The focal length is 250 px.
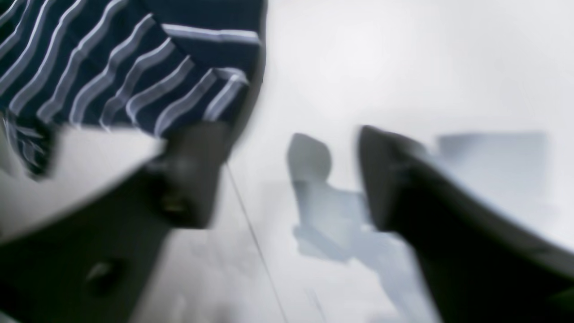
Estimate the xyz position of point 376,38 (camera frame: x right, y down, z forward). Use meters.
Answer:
(0.050, -0.070, 0.140)

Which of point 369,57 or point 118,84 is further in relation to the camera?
point 118,84

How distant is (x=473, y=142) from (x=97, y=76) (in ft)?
1.106

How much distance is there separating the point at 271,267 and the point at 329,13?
18.7 centimetres

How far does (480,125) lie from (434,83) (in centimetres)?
3.1

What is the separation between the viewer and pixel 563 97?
0.107 m

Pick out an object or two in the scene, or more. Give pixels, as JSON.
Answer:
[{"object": "shirt", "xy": [111, 67]}]

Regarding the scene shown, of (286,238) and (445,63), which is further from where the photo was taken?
(286,238)

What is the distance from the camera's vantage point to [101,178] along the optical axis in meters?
0.307

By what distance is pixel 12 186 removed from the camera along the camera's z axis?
48.1 cm

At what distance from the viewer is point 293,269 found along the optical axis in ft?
0.623

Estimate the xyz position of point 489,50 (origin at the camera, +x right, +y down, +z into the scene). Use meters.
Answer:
(0.097, -0.053, 0.117)

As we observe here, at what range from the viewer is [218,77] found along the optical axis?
0.628 feet

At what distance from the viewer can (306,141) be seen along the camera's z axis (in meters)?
0.169

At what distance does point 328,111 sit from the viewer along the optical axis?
159 mm

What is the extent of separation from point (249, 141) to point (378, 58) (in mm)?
106

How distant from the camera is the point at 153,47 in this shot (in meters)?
0.214

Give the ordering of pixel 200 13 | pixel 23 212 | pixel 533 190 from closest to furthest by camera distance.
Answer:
pixel 533 190
pixel 200 13
pixel 23 212
